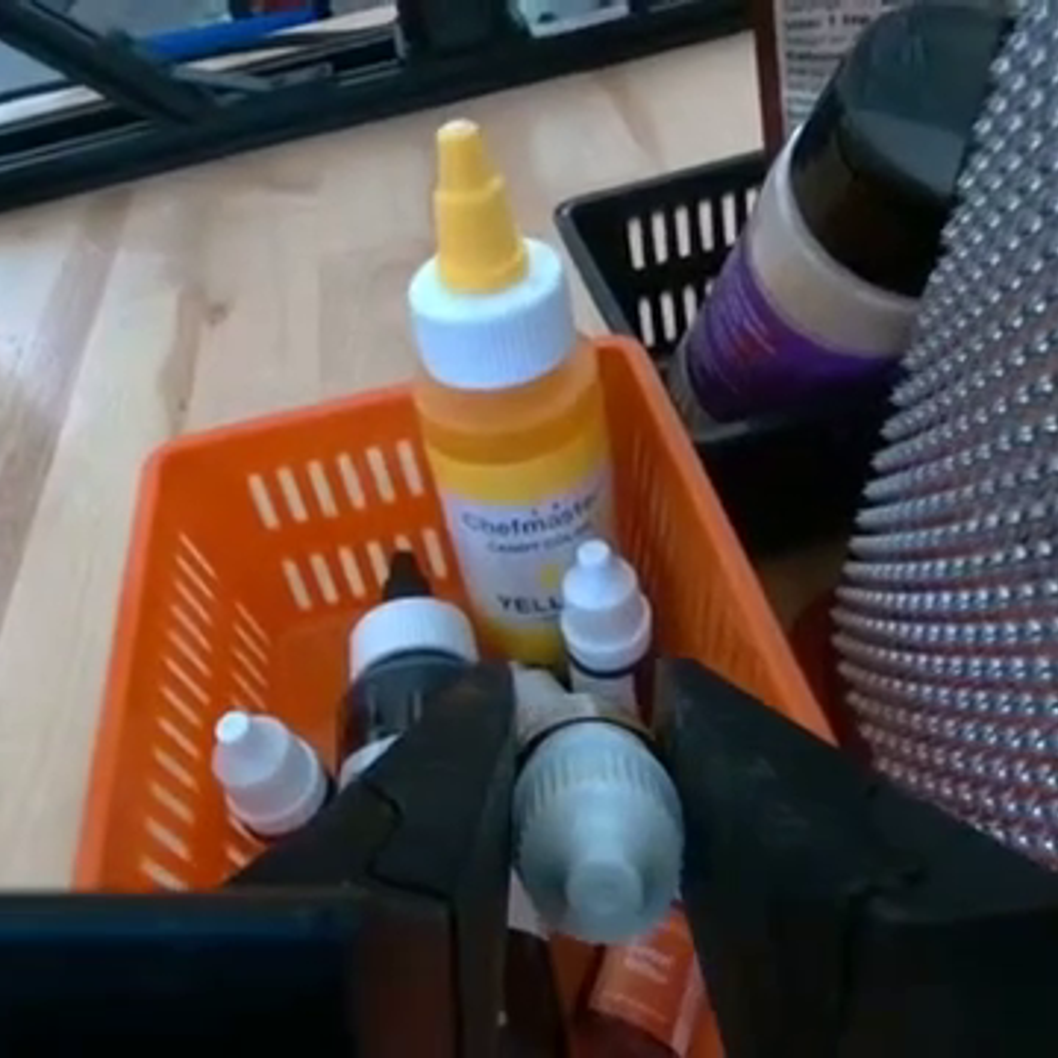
With the gripper opened to 2 inches, will the yellow squeeze bottle @ [512, 407] fit between the fingers?
A: No
B: Yes
B
Which lies at a shorter distance from the camera: the small white-capped bottle @ [268, 768] or the orange basket @ [289, 498]?
A: the small white-capped bottle
B: the orange basket
A
Farther one, the black basket @ [648, 233] or the yellow squeeze bottle @ [512, 407]?
A: the yellow squeeze bottle
B: the black basket
B
